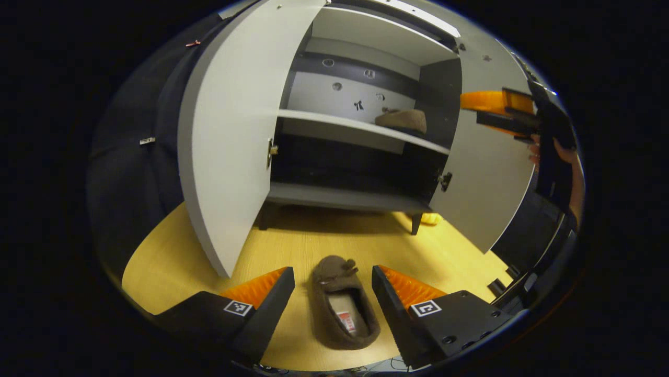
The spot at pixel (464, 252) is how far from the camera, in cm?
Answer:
About 41.8 cm from the camera.
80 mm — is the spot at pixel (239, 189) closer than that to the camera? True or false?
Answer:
False.
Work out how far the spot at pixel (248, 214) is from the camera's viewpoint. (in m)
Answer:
That's 0.223 m.
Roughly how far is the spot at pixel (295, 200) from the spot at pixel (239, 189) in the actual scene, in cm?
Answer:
About 17.3 cm.
